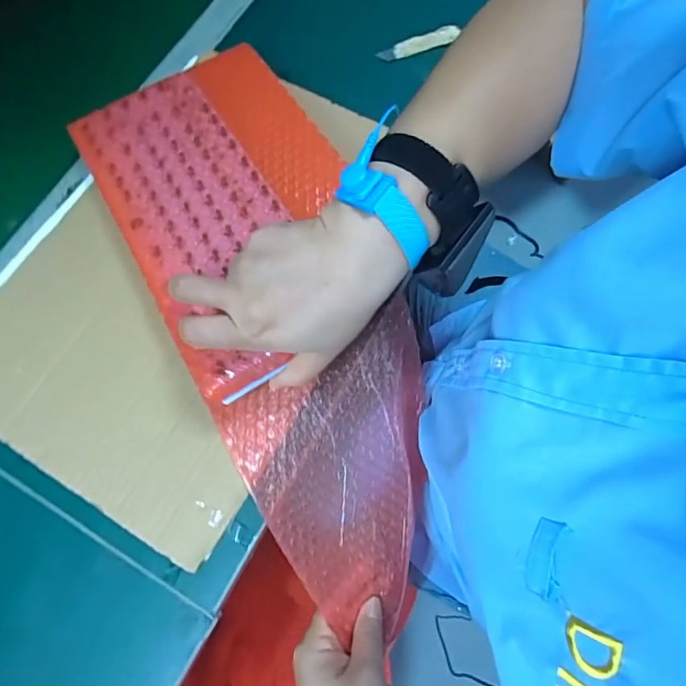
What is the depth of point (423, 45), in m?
0.478
